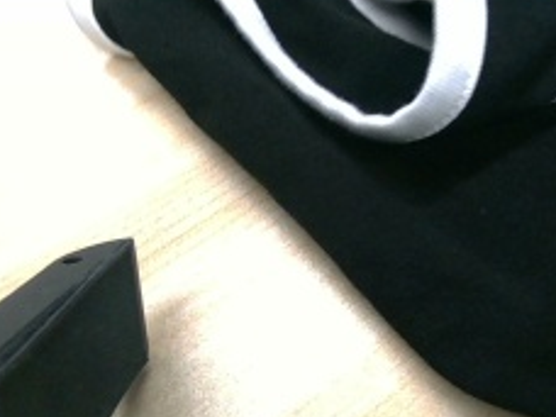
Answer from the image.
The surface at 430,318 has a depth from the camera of 8.9 cm.
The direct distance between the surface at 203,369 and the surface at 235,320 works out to 1.1 cm.
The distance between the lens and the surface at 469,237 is 9.4 cm.
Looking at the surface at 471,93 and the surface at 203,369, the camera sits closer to the surface at 471,93.
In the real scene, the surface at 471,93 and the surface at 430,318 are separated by 3.9 cm, point to point.
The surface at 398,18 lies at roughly 11.0 cm from the camera.
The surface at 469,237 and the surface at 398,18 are 4.9 cm apart.
